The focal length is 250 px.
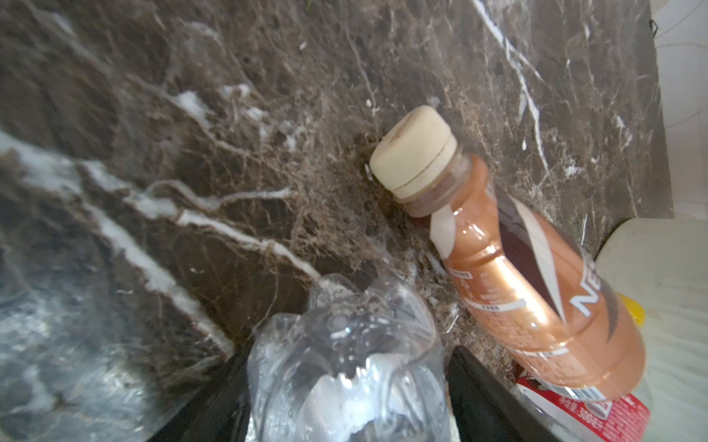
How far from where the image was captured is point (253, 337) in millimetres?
97

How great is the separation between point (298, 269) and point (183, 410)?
0.052 metres

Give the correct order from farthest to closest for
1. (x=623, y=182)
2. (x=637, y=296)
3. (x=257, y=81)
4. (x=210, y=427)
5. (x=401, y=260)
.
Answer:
1. (x=623, y=182)
2. (x=637, y=296)
3. (x=401, y=260)
4. (x=257, y=81)
5. (x=210, y=427)

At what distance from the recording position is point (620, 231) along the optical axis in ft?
0.792

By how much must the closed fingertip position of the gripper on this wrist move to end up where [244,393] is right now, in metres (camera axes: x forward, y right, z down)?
(-0.011, -0.035, 0.004)

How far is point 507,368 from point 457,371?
14.0cm

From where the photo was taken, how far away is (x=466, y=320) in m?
0.157

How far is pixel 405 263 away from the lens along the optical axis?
129mm

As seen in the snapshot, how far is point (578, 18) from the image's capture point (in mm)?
176

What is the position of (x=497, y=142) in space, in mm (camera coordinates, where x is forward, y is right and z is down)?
(152, 90, -45)

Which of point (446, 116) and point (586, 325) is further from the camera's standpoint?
point (446, 116)

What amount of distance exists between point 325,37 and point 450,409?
0.458 feet

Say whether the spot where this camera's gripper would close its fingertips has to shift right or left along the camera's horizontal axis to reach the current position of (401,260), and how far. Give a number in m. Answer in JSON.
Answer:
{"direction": "right", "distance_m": 0.026}

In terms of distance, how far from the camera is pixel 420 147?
0.087 m

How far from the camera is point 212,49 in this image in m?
0.081

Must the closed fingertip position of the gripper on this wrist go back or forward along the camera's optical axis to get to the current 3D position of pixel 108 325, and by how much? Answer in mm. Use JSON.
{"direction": "back", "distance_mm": 17}

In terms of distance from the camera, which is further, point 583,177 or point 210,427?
point 583,177

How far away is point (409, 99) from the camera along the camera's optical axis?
11.9cm

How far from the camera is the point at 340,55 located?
10.1cm

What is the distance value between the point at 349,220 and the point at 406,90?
2.51 inches

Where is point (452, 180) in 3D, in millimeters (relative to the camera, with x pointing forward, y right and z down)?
(91, 37, -14)

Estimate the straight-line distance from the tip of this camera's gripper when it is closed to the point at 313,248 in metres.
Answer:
0.044

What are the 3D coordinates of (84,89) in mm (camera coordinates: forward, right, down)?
(69, -74, -34)

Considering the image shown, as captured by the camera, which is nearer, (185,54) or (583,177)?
(185,54)

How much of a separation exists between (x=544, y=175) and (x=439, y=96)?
0.112 meters

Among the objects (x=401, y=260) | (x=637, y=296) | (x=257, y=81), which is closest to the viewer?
(x=257, y=81)

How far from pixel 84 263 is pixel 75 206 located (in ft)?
0.051
